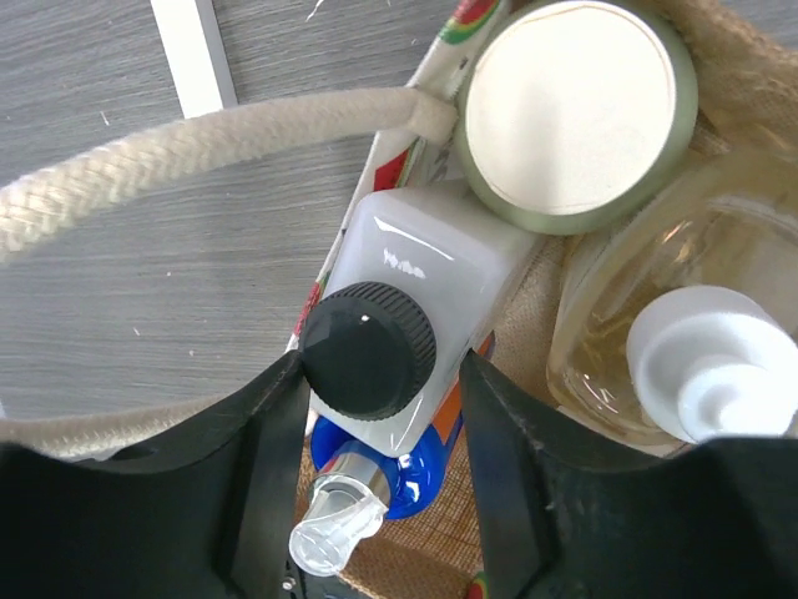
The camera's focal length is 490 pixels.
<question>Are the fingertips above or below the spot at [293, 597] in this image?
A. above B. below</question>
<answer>A</answer>
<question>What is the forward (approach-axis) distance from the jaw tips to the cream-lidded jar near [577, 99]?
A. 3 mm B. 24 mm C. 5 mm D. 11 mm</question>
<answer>B</answer>
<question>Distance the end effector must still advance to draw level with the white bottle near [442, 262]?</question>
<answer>8 mm</answer>
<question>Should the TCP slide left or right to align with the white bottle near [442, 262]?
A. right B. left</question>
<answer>A</answer>
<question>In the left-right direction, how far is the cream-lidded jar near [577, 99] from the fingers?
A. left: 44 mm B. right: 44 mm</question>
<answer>B</answer>
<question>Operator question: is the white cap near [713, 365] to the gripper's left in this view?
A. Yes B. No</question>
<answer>B</answer>
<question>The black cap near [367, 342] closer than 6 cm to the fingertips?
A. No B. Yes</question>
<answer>B</answer>
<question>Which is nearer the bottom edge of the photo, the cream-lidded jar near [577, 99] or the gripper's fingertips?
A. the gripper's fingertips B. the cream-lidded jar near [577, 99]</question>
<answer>A</answer>
